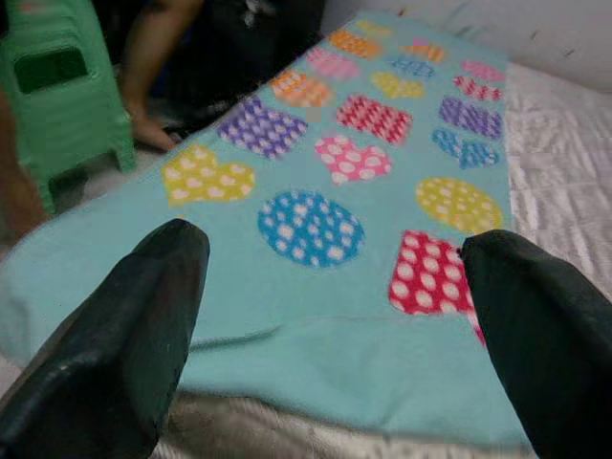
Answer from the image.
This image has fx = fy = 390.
The depth of the blanket at 316,316 is 0.381 meters.
Measured from the camera, the surface at 425,92 sits behind the surface at 345,382 by 0.542 meters.
For the surface at 54,316 versus the surface at 311,98, the deeper object is the surface at 311,98.
The surface at 32,272 appears at a camera distance of 0.353 meters.
The distance from the camera to the surface at 401,363 is 0.362 meters.
